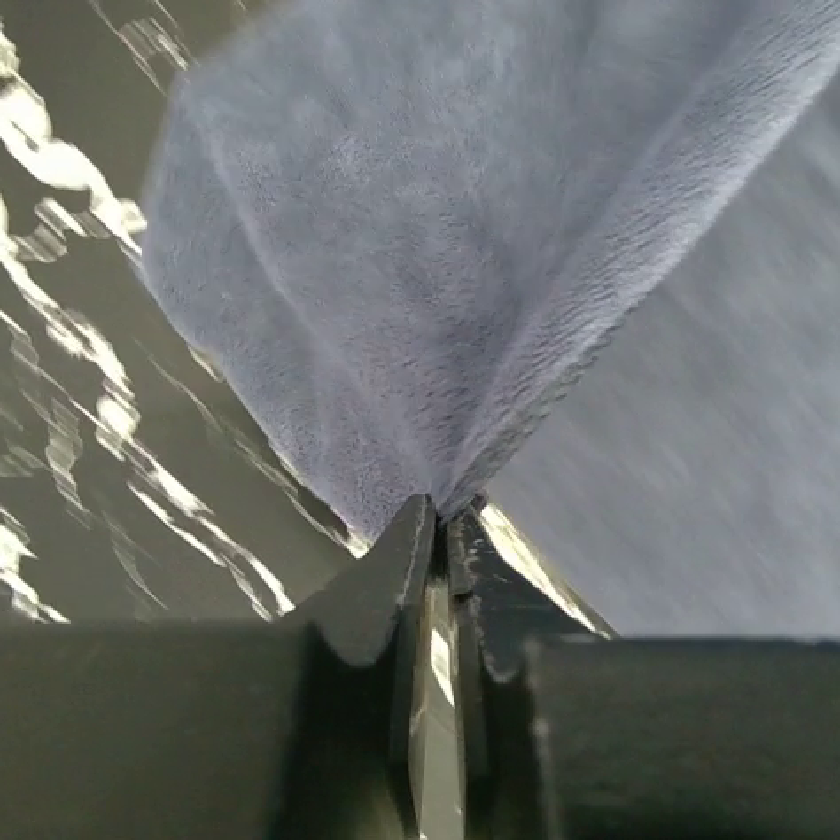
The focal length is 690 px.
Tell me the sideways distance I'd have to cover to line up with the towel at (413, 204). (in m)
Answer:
Looks like 0.011 m left.
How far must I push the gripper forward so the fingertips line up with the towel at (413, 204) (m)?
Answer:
The towel at (413, 204): 0.130 m.
